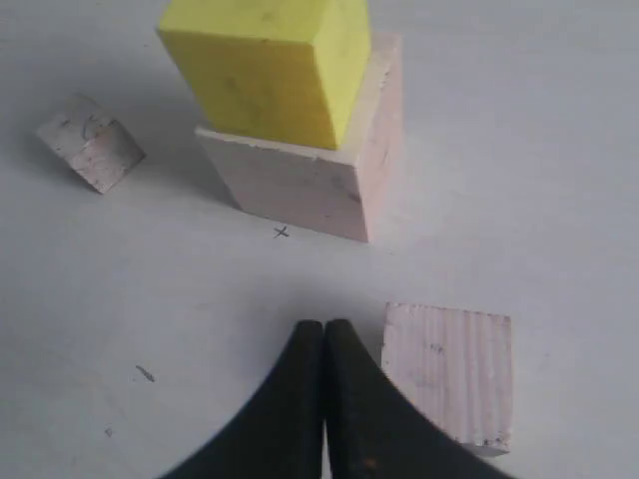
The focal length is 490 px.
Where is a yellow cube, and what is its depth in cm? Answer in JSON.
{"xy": [274, 69], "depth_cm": 17.5}
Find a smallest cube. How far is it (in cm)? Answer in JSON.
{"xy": [81, 134], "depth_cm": 30.0}
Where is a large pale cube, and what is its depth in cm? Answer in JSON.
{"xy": [322, 190], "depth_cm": 23.5}
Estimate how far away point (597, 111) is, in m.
0.292
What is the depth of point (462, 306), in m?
0.252
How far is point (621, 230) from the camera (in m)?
0.257
